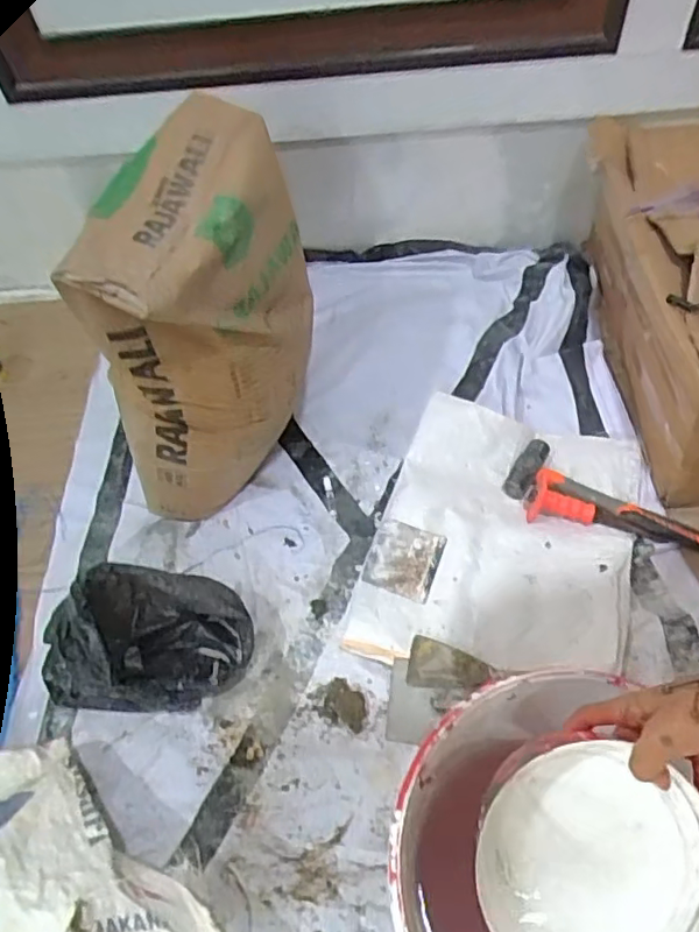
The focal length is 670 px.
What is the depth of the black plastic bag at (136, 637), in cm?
90.6
